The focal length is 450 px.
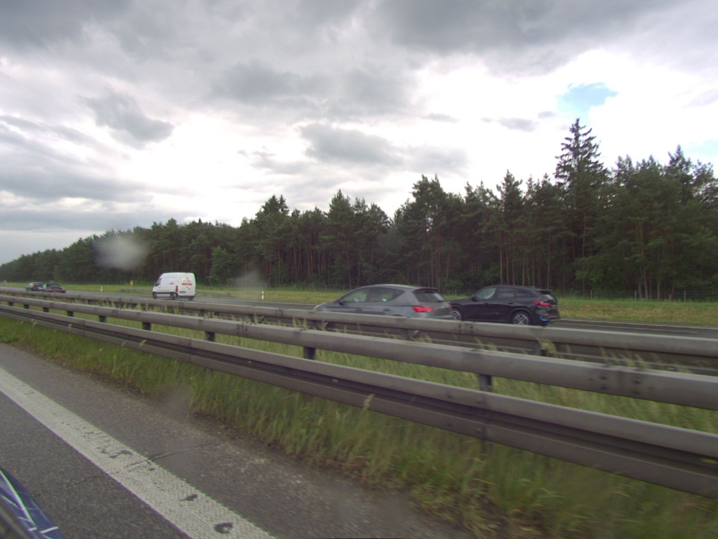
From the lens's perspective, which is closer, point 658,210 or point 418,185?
point 658,210

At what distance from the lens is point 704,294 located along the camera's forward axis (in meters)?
41.9

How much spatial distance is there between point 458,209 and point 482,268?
498 inches

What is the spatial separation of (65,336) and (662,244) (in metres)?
43.8

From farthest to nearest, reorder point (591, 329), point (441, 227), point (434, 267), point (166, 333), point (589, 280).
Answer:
point (434, 267)
point (441, 227)
point (589, 280)
point (166, 333)
point (591, 329)

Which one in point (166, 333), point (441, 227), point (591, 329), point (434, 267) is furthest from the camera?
point (434, 267)

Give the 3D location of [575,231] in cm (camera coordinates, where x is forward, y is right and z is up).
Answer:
(5281, 2579, 437)

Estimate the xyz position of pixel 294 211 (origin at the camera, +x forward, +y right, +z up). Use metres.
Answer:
(80.16, -11.51, 9.98)

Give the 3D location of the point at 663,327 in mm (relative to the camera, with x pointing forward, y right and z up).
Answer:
(4496, 3094, -572)

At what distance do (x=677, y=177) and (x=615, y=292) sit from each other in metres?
12.0

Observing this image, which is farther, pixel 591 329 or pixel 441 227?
pixel 441 227

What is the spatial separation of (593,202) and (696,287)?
13.0 m

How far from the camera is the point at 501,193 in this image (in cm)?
5370

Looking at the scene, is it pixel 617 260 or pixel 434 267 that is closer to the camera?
pixel 617 260

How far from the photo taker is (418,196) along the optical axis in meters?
58.4

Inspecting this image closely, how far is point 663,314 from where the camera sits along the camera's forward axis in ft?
14.5

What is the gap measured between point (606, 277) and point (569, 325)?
41.8 metres

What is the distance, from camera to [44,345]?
920cm

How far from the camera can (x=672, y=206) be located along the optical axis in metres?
40.1

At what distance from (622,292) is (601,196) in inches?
471

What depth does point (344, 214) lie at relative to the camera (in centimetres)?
6452

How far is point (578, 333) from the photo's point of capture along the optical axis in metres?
4.90

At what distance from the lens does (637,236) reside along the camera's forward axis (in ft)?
136
